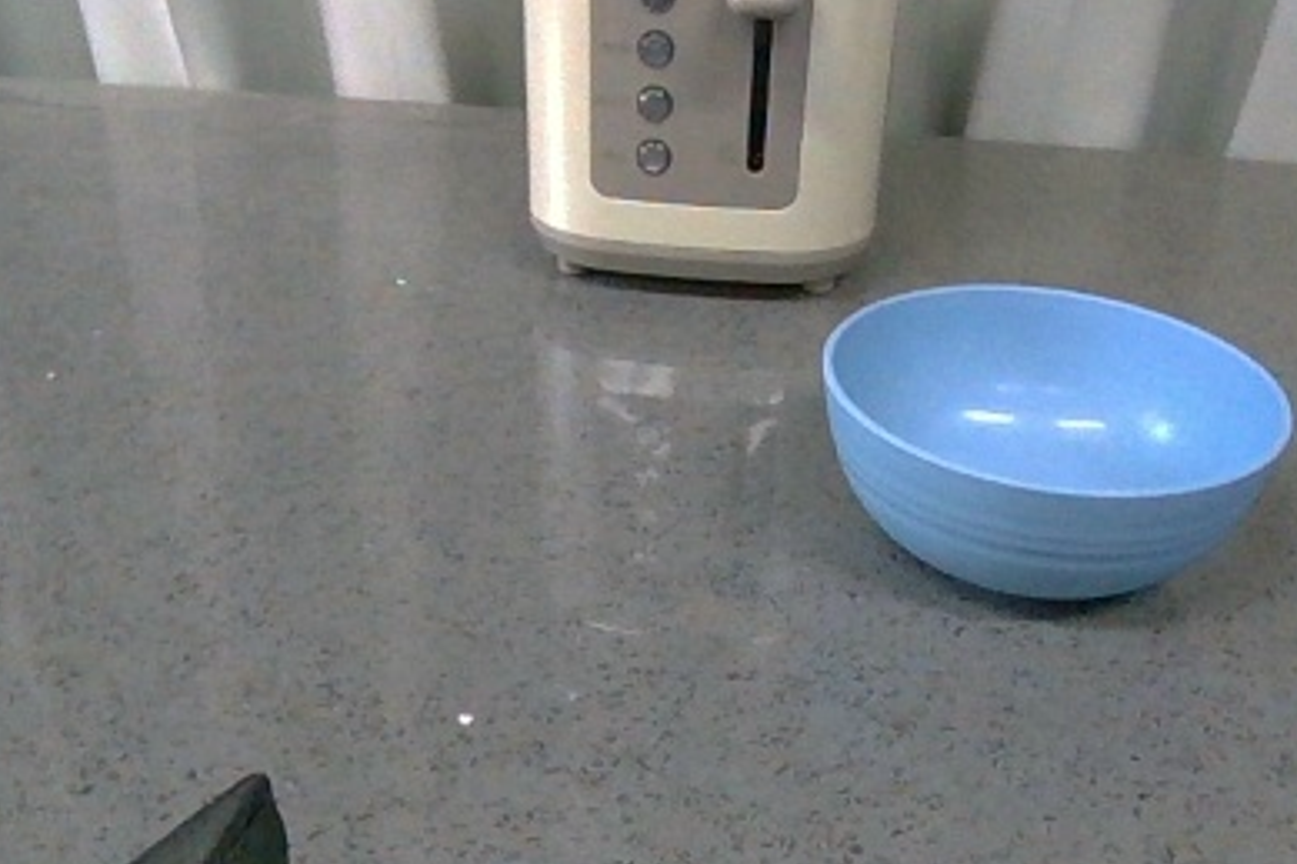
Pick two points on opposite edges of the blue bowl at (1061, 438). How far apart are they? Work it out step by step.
True span ≈ 11.5 cm
Edge pixels: (829, 408), (1264, 480)
Span in pixels = √((1264 - 829)² + (480 - 408)²) = 441 px
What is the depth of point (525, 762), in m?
0.32
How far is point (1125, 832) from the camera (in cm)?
31.0
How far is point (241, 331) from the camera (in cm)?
53.1
